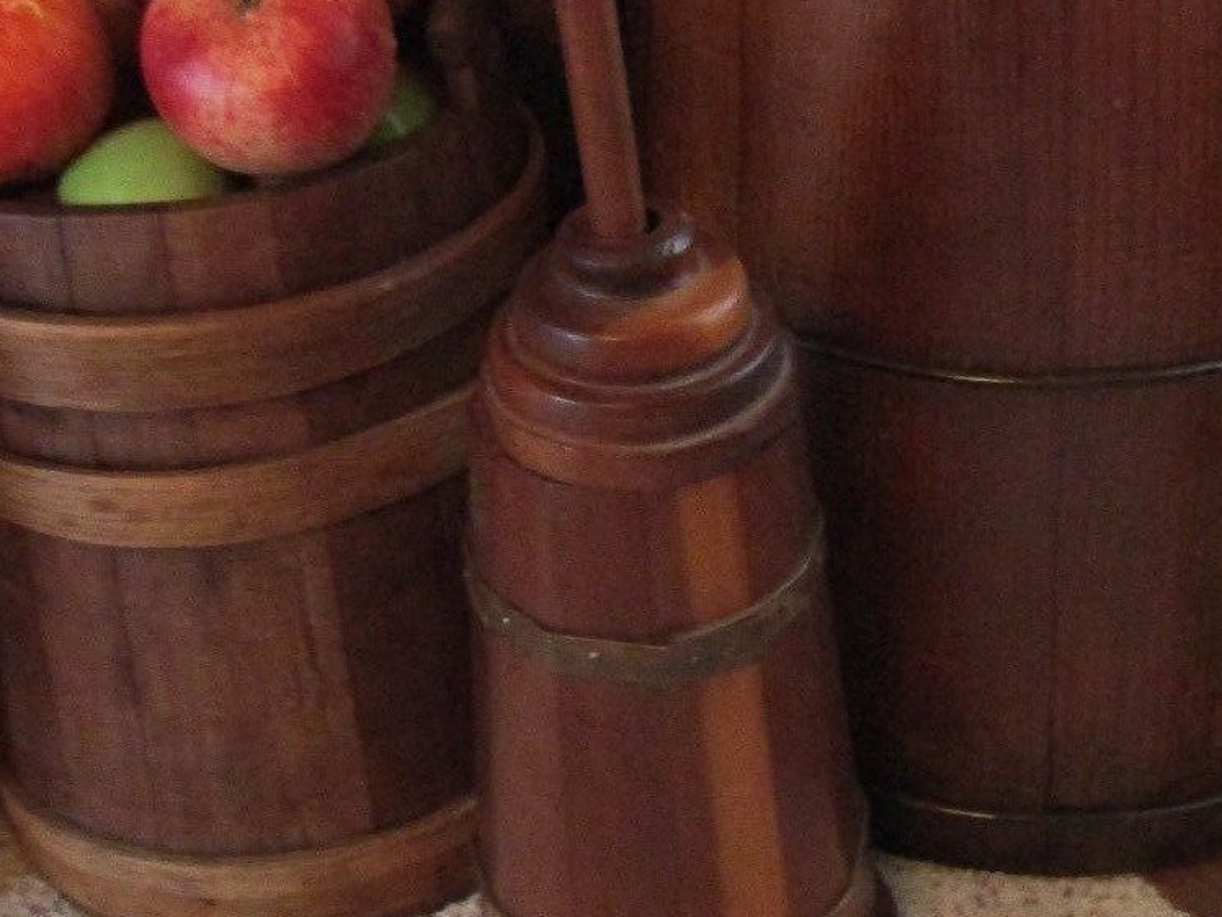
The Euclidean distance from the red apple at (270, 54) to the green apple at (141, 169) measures 2.4 inches.
